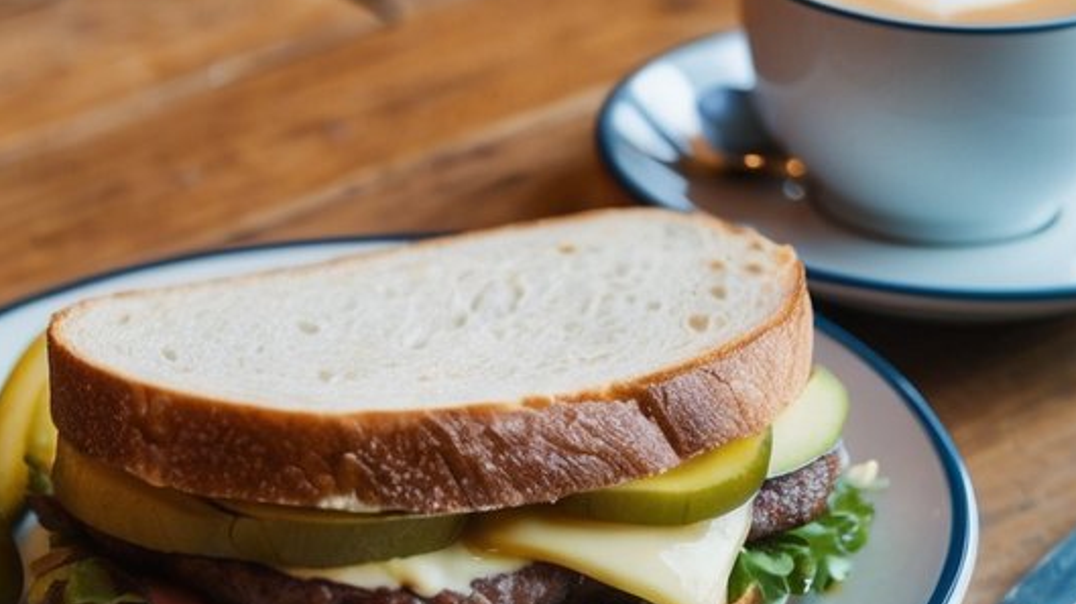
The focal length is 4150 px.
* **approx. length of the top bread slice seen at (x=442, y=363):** 6.1 inches
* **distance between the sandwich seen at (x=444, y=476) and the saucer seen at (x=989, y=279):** 9.3 inches
